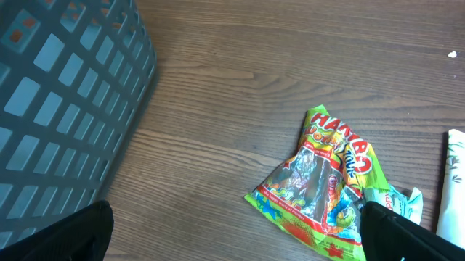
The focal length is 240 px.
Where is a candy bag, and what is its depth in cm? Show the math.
Pixel: (307, 196)
Opposite edges: (296, 238), (367, 142)
Size in the image = √((367 - 296)² + (238 - 142)²) = 119 px
True size ≈ 13.6 cm
Distance from the camera = focal length × true size / size in the image = 240 × 13.6 / 119 = 27.4 cm
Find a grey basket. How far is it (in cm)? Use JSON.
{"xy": [78, 57], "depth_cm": 19.7}
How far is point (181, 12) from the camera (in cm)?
41.4
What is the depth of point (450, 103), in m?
0.320
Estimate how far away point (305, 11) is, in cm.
39.0
